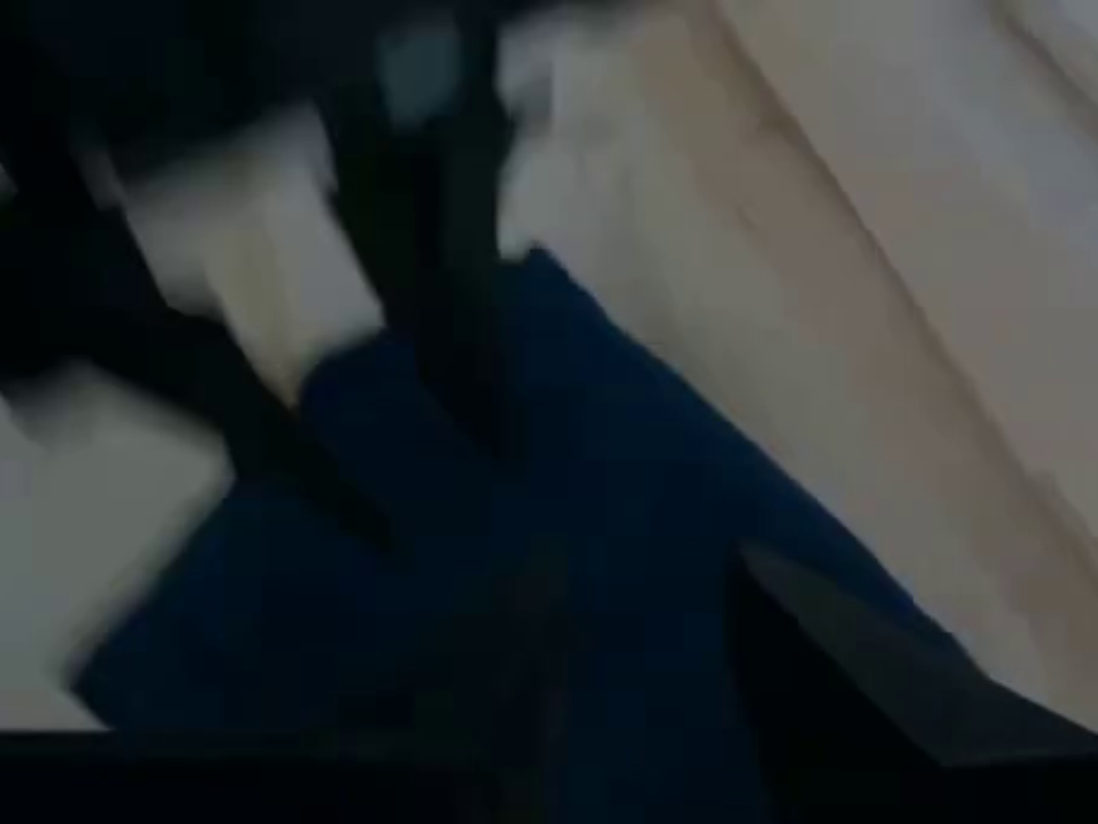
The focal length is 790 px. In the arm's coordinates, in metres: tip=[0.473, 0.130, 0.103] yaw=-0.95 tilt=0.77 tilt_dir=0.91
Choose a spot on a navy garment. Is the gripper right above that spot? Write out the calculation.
Navy garment: pixel (646, 518)
Where the gripper would land: (718, 650)
Gap right in the picture: about -0.011 m
Gap up in the picture: about 0.024 m
Picture right, in the arm's axes = (cos(yaw), sin(yaw)) = (cos(-0.95), sin(-0.95)) = (0.582, -0.813)
Picture up, in the arm's axes = (-sin(yaw), cos(yaw)) = (0.813, 0.582)
Move = gap right * picture right + gap up * picture up = -0.011 * (0.582, -0.813) + 0.024 * (0.813, 0.582) = (0.013, 0.023) m
New position = tip + move = (0.473, 0.130) + (0.013, 0.023) = (0.486, 0.153) m
Length of the move = sqrt(0.013^2 + 0.023^2) = 0.026 m
Lined up (within 0.02 m)? 0.026 >= 0.02, so no
